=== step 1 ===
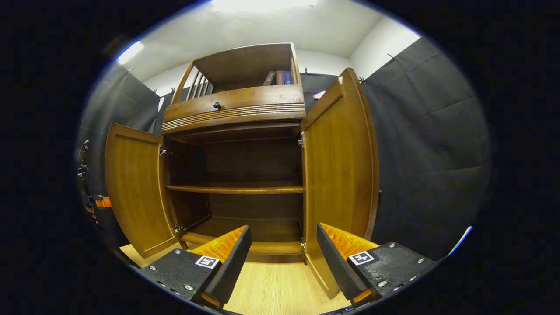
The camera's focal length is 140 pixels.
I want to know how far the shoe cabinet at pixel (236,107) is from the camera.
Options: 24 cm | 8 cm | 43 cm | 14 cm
43 cm

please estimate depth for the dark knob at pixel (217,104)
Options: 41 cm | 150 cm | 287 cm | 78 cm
41 cm

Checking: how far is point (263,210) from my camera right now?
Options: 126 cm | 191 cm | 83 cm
83 cm

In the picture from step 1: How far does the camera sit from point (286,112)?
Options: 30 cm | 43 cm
43 cm

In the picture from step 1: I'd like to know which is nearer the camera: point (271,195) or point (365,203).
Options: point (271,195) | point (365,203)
point (365,203)

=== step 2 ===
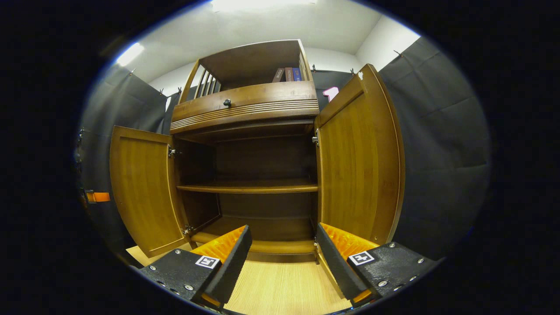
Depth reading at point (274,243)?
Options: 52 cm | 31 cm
52 cm

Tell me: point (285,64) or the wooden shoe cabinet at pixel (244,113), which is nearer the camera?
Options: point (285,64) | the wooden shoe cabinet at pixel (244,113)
the wooden shoe cabinet at pixel (244,113)

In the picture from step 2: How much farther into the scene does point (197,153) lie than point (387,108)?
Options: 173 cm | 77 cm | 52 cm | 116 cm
52 cm

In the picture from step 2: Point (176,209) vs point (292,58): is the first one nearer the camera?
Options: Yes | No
Yes

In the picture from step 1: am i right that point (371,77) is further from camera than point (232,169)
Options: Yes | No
Yes

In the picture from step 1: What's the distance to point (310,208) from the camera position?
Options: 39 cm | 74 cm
39 cm

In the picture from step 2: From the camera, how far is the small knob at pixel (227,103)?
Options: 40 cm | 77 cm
40 cm

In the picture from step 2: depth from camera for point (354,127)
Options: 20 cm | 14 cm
20 cm

